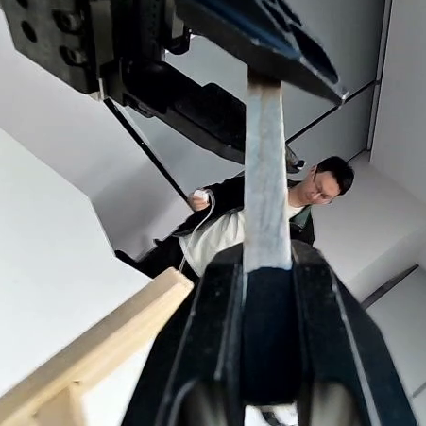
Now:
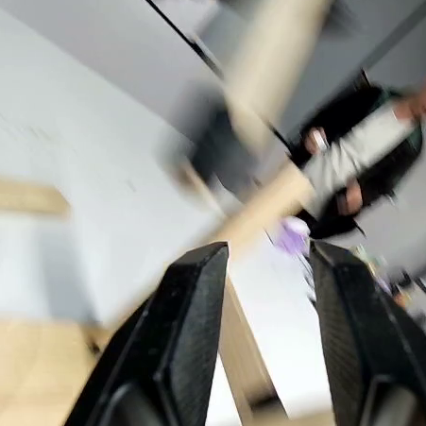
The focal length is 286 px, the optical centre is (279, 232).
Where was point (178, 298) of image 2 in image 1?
on the gripper
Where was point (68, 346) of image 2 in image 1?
out of view
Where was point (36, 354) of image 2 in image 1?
out of view
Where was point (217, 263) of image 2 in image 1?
on the gripper
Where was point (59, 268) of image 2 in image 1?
out of view
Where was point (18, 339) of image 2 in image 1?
out of view
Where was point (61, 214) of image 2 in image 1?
out of view
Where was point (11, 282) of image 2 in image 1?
out of view
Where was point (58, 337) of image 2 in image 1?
out of view
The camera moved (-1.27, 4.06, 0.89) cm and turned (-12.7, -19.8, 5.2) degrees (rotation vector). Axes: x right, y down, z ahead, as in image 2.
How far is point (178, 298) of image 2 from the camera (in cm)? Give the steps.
In image 1: it moves with the camera, so can't triangulate
Estimated depth ~ 6.5 cm
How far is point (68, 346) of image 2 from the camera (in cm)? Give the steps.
In image 1: out of view, so can't triangulate
Estimated depth ~ 20.2 cm
